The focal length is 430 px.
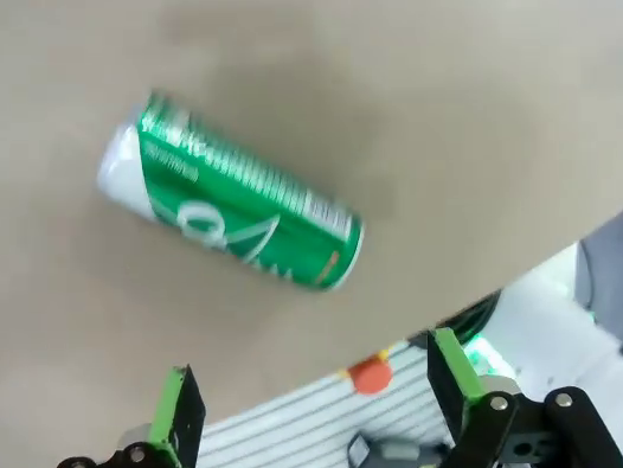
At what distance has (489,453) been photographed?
84mm

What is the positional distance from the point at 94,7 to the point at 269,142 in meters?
0.12

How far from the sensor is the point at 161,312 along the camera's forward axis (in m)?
0.24

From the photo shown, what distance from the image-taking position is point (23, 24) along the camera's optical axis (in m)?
0.16

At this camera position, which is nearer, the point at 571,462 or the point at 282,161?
the point at 571,462

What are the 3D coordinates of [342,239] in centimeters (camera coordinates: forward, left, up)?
(20.6, -1.5, -0.3)

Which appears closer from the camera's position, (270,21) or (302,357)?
(270,21)

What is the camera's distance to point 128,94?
19.1 centimetres

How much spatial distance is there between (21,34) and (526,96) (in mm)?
331

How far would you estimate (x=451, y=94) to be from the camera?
0.869 feet

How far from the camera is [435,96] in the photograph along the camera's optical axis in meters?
0.26

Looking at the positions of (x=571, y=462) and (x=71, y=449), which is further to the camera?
(x=71, y=449)

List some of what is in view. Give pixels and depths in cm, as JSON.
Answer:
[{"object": "can", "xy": [232, 209], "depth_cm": 18.0}]

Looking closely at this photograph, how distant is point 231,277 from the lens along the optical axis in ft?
0.82

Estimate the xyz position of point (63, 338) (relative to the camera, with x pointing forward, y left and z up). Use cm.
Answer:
(21.9, 14.6, -6.3)

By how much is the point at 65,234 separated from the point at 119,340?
2.90 inches

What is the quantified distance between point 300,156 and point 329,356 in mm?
148

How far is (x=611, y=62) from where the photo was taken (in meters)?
0.30
